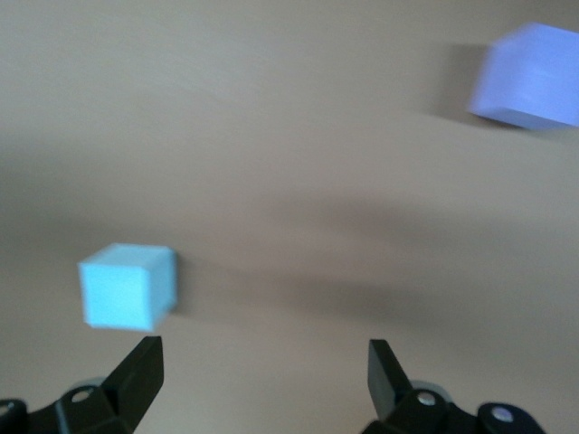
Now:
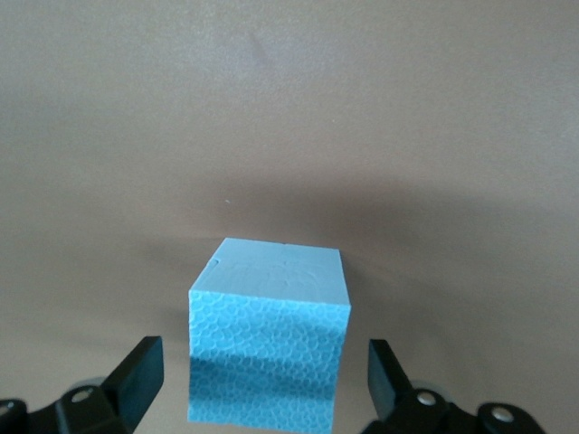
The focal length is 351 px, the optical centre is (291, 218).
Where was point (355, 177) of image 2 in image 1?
[177, 216]
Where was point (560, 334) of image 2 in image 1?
[294, 291]
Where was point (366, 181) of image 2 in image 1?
[183, 218]
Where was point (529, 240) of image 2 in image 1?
[267, 243]
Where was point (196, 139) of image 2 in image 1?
[101, 202]
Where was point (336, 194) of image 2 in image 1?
[170, 225]
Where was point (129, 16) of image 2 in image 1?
[66, 148]
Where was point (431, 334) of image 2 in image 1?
[229, 294]
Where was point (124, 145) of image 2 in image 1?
[68, 206]
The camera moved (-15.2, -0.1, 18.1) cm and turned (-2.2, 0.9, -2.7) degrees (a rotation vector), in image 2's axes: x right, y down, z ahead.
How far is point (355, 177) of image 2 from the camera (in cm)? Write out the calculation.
Match in image 1: (177, 216)
Lens distortion: small
Corrected for the turn = (177, 216) rotated by (2.2, -0.9, 2.7) degrees = (171, 197)
Parallax in x = 171 - 355 = -184 px
Pixels from centre = 171 - 291 = -120 px
Depth = (focal length * move right - pixels from centre * move ahead) / parallax = (351 * (-15.2) - (-120) * 18.1) / (-184) = (-5335.2 - (-2172)) / (-184) = -3163.2 / (-184) = 17.2 cm
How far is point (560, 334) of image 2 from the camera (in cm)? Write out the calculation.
Match in image 1: (294, 291)
Lens distortion: small
Corrected for the turn = (294, 291) rotated by (2.2, -0.9, 2.7) degrees = (285, 277)
Parallax in x = 285 - 560 = -275 px
Pixels from centre = 285 - 291 = -6 px
Depth = (focal length * move right - pixels from centre * move ahead) / parallax = (351 * (-15.2) - (-6) * 18.1) / (-275) = (-5335.2 - (-108.6)) / (-275) = -5226.6 / (-275) = 19.0 cm
